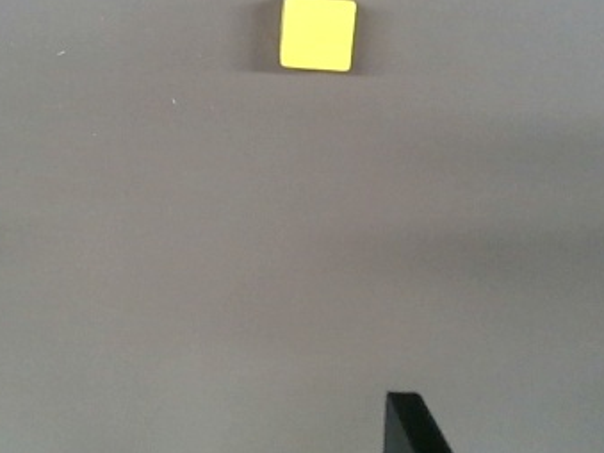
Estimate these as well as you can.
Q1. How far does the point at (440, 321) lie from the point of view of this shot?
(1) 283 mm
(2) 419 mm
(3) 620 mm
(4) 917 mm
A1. (3)

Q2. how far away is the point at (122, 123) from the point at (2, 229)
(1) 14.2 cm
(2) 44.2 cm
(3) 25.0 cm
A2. (1)

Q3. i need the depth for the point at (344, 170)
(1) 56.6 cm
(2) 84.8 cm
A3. (1)

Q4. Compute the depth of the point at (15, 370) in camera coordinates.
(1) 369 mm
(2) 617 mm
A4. (2)

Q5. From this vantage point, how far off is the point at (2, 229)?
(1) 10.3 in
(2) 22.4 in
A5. (2)

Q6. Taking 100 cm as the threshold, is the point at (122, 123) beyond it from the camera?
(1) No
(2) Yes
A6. (1)

